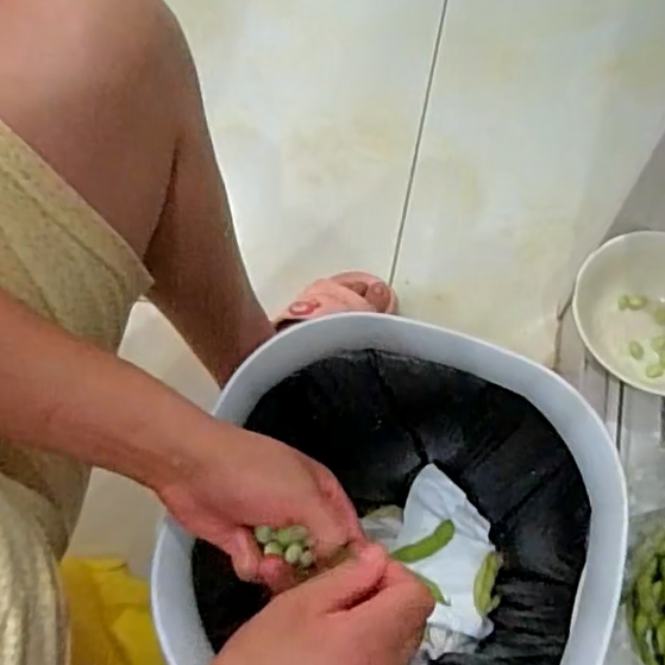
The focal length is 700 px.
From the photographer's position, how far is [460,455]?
55.5 cm

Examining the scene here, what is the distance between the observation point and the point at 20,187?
39.4 centimetres

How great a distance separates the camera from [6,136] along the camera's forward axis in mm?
386

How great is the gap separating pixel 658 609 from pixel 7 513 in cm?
47.1

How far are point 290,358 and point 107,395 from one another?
14.6 centimetres

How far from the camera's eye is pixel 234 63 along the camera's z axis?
1.136 meters

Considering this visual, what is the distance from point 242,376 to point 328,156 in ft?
1.674

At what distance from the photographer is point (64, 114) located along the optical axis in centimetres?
40.3

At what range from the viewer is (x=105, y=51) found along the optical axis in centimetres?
39.3

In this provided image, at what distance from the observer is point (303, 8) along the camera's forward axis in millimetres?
1139

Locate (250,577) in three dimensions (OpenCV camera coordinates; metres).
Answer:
(-0.045, 0.136, 0.392)

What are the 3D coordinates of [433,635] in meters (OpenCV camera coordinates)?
(0.082, 0.242, 0.553)

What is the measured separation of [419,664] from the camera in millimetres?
568

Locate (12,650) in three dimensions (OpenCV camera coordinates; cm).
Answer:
(-15.1, 15.1, 34.0)

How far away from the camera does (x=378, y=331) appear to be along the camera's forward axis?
0.484 metres

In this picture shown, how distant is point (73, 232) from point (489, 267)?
53.9 cm

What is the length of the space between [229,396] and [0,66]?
23.2 cm
